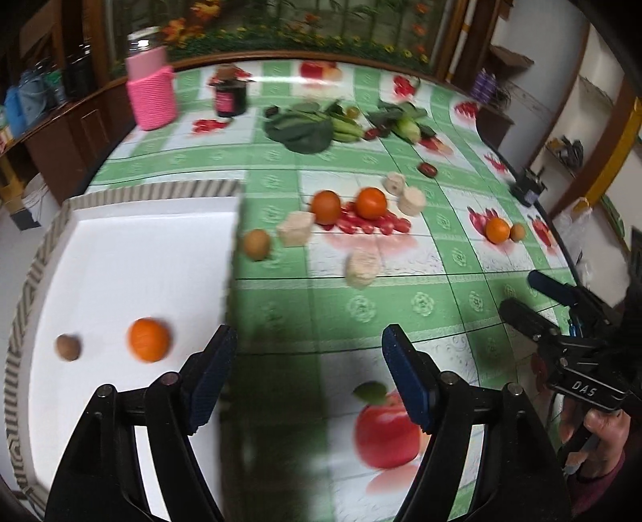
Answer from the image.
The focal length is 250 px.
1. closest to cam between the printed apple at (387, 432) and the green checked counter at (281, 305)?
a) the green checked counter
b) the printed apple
b)
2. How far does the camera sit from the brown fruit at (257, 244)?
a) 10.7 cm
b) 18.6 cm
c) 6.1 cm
b)
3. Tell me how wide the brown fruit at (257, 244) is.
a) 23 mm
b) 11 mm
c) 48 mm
a)
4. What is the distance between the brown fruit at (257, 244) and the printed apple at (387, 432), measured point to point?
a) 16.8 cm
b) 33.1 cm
a)
